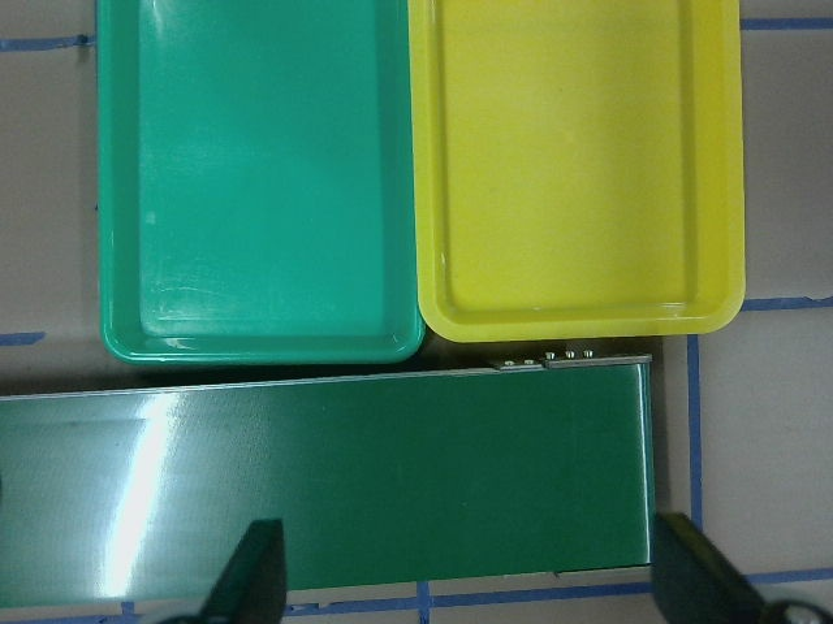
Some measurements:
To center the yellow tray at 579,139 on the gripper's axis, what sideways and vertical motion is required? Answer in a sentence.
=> That's 0.122m right and 0.171m up.
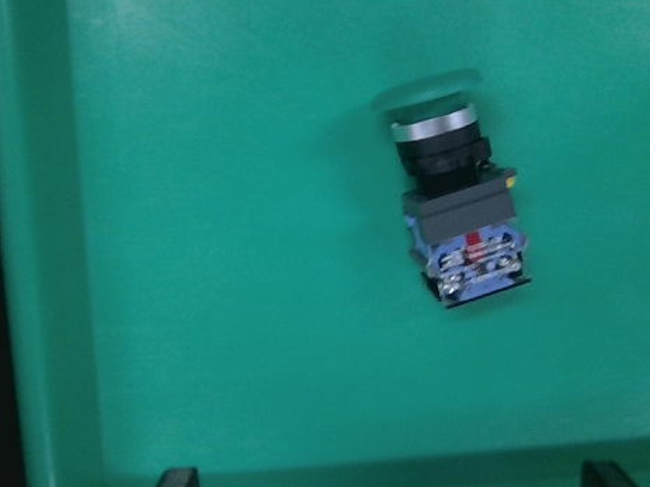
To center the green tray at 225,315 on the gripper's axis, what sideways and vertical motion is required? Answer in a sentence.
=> That's 0.055m left and 0.025m up.
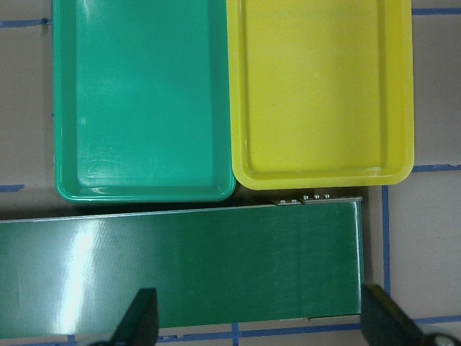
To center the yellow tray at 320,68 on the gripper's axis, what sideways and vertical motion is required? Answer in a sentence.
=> That's 0.121m right and 0.183m up.
